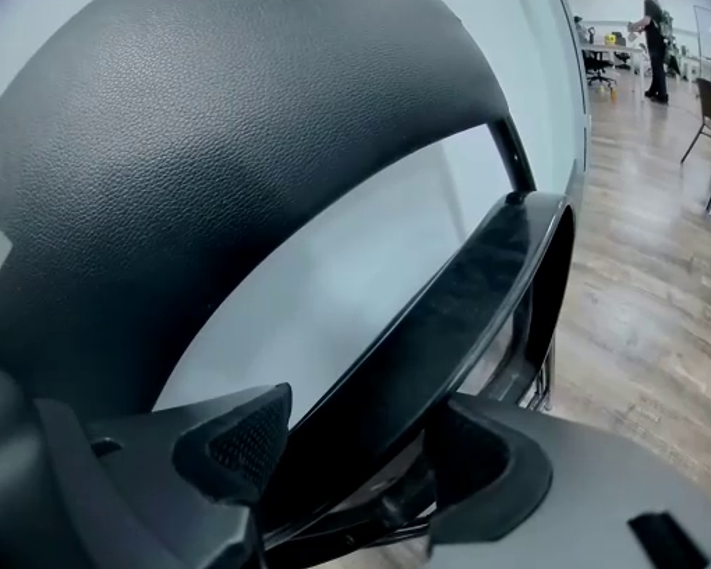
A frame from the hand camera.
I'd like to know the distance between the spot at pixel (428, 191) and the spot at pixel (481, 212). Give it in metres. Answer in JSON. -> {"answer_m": 0.144}
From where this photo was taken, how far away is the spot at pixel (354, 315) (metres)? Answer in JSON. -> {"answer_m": 0.223}
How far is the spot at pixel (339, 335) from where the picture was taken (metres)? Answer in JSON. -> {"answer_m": 0.220}
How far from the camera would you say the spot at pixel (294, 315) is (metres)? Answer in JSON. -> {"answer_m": 0.183}
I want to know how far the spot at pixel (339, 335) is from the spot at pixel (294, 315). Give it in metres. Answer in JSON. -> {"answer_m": 0.058}
